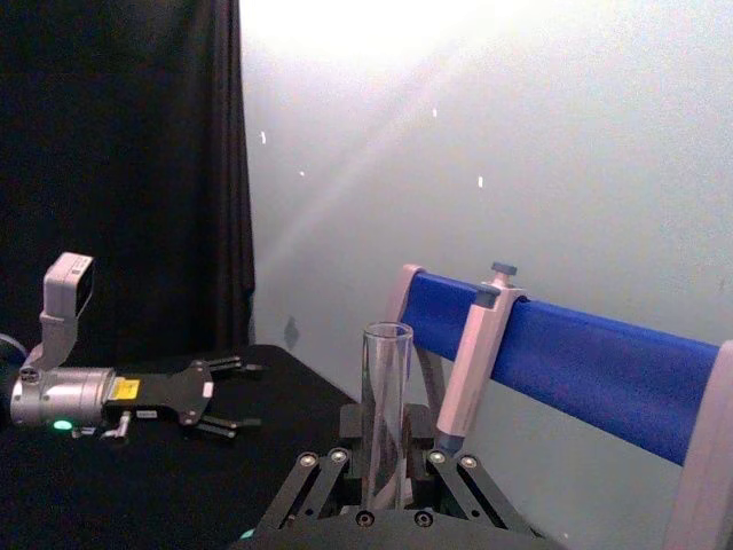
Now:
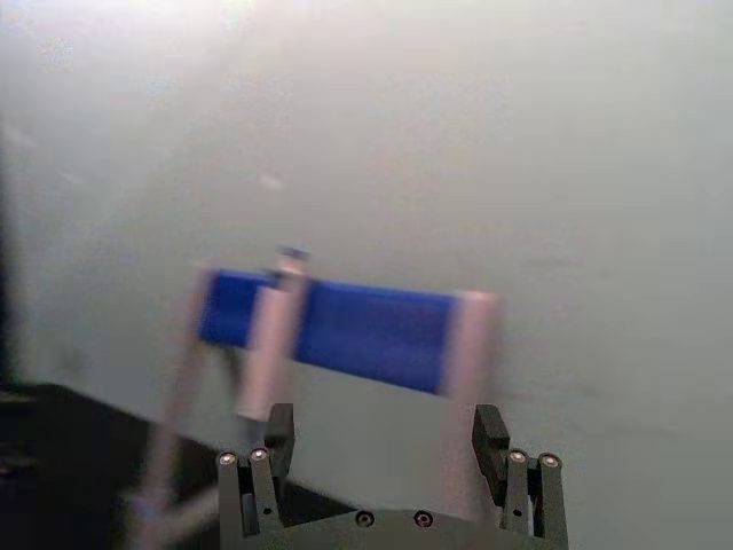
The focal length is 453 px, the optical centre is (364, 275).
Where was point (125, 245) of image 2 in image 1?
[337, 235]
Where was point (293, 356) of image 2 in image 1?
[495, 377]
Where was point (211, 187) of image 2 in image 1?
[418, 184]
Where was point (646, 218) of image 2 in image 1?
out of view
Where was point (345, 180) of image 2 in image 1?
[567, 181]
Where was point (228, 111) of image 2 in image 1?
[441, 107]
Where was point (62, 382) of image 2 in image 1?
[280, 347]
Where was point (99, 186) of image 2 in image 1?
[319, 179]
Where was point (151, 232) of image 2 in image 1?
[360, 224]
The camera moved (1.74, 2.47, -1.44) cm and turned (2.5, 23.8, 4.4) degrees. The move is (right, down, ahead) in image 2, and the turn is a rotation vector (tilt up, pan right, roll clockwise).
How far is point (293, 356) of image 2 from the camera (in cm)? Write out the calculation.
Same point in image 1: (495, 377)
Lens distortion: small
Corrected for the turn = (495, 377) rotated by (-2.5, -23.8, -4.4) degrees = (311, 391)
Parallax in y = 391 - 356 = 35 px
Pixels from centre = 391 - 275 = 116 px
Depth = (focal length * move down - pixels from centre * move ahead) / parallax = (453 * 2.47 - 116 * (-1.44)) / 35 = (1118.91 - (-167.04)) / 35 = 1285.95 / 35 = 36.7 cm
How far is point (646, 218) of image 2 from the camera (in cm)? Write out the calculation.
Same point in image 1: out of view, so can't triangulate
Estimated depth ≈ 34.0 cm
